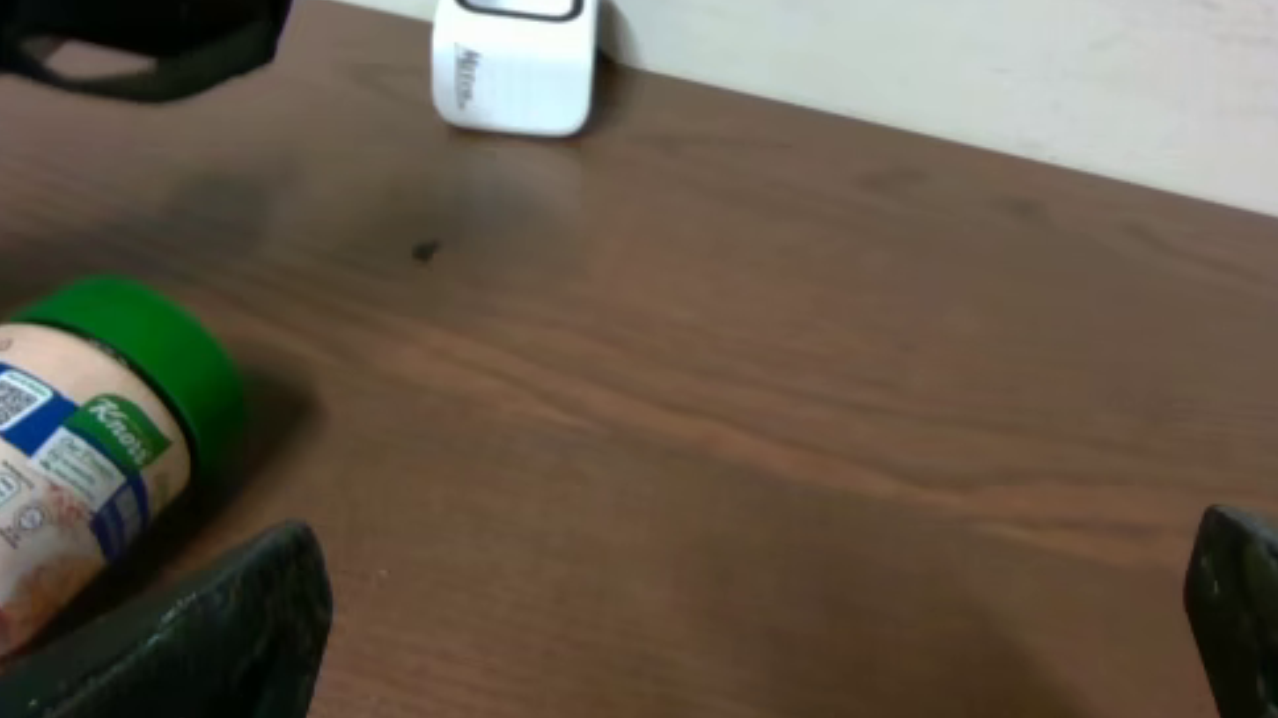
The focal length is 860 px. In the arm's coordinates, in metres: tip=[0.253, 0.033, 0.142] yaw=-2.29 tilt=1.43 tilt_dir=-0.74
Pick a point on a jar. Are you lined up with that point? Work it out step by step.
Jar: pixel (77, 413)
Spot straight below the gripper: below the picture
Gap right in the picture ≈ -0.156 m
Gap up in the picture ≈ 0.099 m
Picture right, in the arm's axes = (cos(yaw), sin(yaw)) = (cos(-2.29), sin(-2.29)) = (-0.659, -0.752)
Picture up, in the arm's axes = (-sin(yaw), cos(yaw)) = (0.752, -0.659)
Move = gap right × picture right + gap up × picture up = -0.156 × (-0.659, -0.752) + 0.099 × (0.752, -0.659) = (0.177, 0.052) m
New position = tip + move = (0.253, 0.033) + (0.177, 0.052) = (0.430, 0.085) m
Length of the move = √(0.177² + 0.052²) = 0.184 m
Lined up (within 0.02 m)? 0.184 ≥ 0.02, so no
